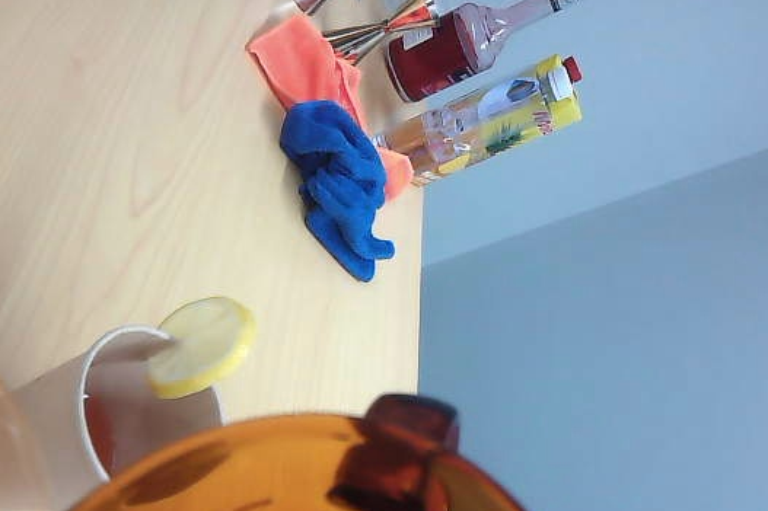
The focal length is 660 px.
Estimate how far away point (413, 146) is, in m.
0.808
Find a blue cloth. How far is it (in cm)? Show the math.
Pixel: (337, 162)
Edges: (314, 101), (371, 277)
Size in the image = √((371 − 314)² + (277 − 101)²) = 185 px
Real size ≈ 17.3 cm
Depth = focal length × real size / size in the image = 660 × 17.3 / 185 = 61.7 cm
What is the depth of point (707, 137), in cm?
210.4
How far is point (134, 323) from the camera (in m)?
0.391
